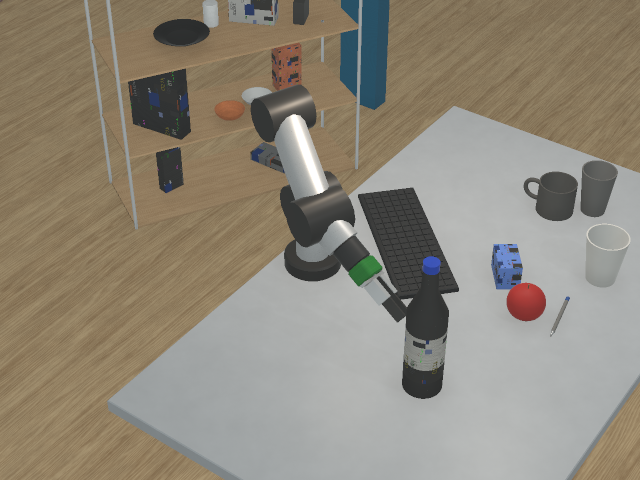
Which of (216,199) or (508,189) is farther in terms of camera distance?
(216,199)

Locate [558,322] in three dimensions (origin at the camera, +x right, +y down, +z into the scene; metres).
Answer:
(0.477, 0.165, 2.308)

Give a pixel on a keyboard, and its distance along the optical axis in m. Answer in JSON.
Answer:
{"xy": [404, 240], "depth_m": 2.495}

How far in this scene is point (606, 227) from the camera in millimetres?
2392

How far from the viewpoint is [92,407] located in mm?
3375

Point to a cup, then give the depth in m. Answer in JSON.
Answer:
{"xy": [596, 187], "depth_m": 2.526}

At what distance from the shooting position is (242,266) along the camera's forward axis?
387.4 cm

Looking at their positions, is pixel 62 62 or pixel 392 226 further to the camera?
pixel 62 62

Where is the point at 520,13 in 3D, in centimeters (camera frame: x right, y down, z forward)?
(91.5, -103.4, 527.1)

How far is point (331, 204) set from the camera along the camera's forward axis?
2.184 metres

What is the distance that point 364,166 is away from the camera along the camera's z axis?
4327mm

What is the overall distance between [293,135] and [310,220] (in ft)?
0.654

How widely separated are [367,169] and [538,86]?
937 mm

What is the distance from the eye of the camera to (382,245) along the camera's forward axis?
97.89 inches

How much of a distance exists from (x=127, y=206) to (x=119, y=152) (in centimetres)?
35.9

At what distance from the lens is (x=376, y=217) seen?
2.558 metres

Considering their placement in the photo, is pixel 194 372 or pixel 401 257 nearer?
pixel 194 372

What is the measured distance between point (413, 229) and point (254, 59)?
2.580 m

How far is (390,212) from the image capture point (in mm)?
2573
